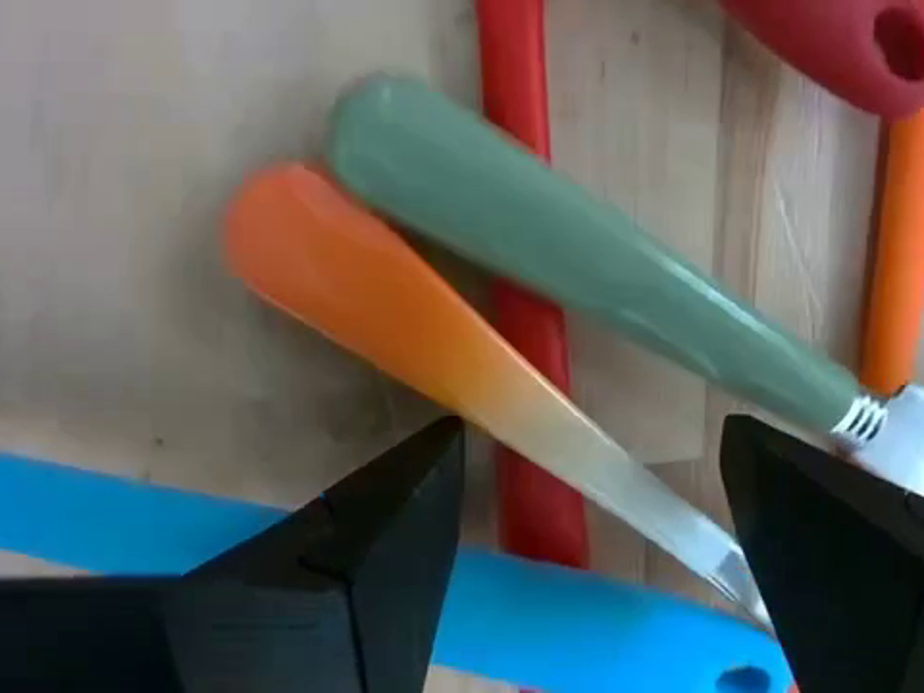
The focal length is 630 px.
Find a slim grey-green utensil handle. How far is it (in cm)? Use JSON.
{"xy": [424, 162], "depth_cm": 8.8}
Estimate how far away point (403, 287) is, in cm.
9.3
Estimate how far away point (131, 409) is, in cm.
10.4
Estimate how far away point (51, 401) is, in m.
0.10
